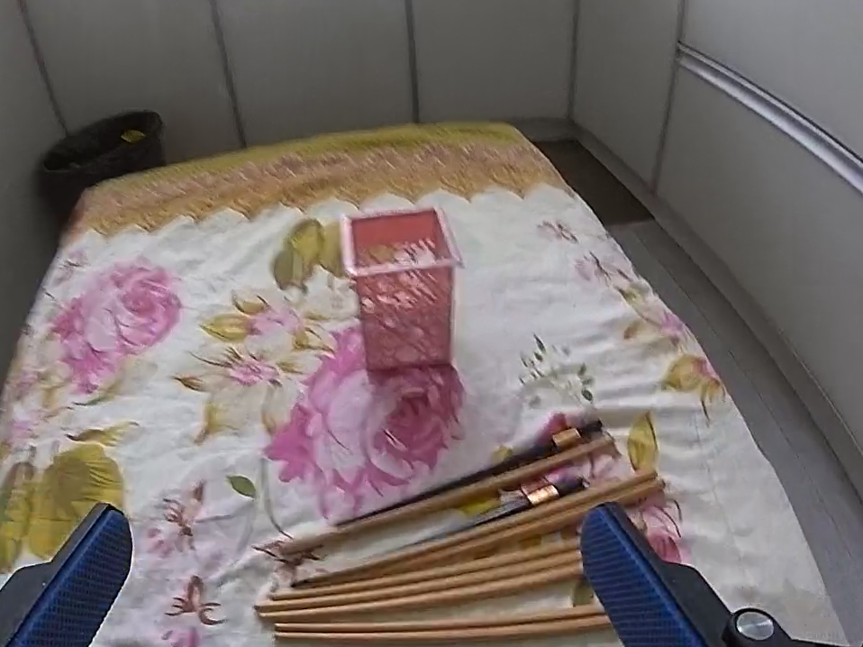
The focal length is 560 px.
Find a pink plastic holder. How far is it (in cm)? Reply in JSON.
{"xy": [396, 317], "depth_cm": 39.7}
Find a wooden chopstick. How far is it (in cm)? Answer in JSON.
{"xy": [527, 472], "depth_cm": 35.4}
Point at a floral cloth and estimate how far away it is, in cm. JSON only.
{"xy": [191, 382], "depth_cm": 44.7}
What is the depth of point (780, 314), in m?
0.69
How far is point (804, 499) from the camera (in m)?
0.59
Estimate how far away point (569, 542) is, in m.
0.31
